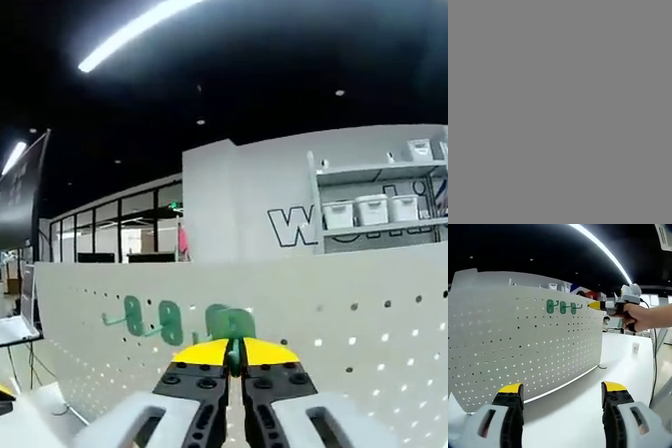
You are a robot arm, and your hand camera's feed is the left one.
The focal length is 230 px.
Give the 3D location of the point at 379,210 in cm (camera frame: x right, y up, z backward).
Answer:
(138.1, 13.3, -168.8)

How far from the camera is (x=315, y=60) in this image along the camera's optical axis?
1593 millimetres

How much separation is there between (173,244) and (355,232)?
2.887 metres

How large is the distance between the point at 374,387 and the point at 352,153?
2843 mm

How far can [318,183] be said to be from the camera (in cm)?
213.9

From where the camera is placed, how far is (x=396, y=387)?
0.345 ft

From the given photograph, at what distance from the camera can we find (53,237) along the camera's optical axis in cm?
509.8

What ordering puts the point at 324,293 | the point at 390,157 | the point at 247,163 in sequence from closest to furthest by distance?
the point at 324,293 < the point at 390,157 < the point at 247,163

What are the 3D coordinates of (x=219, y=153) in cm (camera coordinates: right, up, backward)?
(-6.7, 93.0, -290.7)

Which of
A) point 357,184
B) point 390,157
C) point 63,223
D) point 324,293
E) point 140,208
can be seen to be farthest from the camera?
point 63,223

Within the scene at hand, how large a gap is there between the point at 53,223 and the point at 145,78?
18.075ft

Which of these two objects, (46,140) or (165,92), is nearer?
(46,140)

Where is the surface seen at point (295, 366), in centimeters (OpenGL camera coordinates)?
(2.9, -5.9, -7.7)

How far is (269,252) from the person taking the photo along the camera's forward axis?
8.648ft

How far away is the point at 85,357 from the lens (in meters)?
0.263

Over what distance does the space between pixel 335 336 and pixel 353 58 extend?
2.388m

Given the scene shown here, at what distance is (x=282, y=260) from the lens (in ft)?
0.520

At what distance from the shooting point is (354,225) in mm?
1874

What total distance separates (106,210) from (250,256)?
11.576ft

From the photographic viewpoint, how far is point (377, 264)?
12.9cm

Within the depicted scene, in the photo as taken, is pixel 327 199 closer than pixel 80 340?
No

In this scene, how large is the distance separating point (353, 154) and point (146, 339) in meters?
2.869

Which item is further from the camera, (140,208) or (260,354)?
(140,208)
